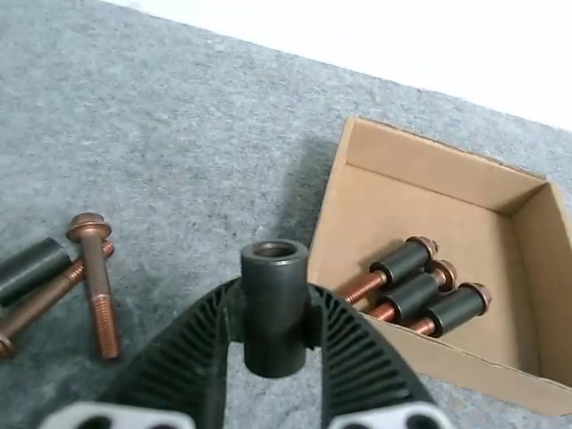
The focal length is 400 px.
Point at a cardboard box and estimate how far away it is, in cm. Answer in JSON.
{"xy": [375, 152], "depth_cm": 29.9}
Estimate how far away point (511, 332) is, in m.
0.24
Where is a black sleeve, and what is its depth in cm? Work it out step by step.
Pixel: (33, 269)
Edges: (18, 253), (38, 286)
Apparent size = √((38 - 18)² + (286 - 253)²) = 39 px
True size ≈ 1.9 cm
Depth = focal length · true size / apparent size = 400 · 1.9 / 39 = 19.5 cm
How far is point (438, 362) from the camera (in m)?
0.20
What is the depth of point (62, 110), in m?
0.28
